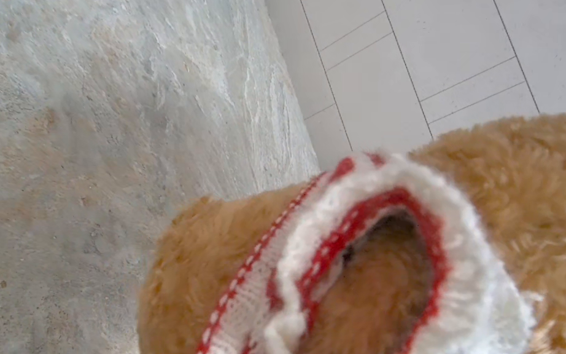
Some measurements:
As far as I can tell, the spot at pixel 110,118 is 33.0 cm from the camera.
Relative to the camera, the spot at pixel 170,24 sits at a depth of 47.7 cm.
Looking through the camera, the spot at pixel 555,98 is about 71.7 cm away.
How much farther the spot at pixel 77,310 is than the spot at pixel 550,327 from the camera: 12.7 cm.
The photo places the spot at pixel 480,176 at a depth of 11.4 cm.
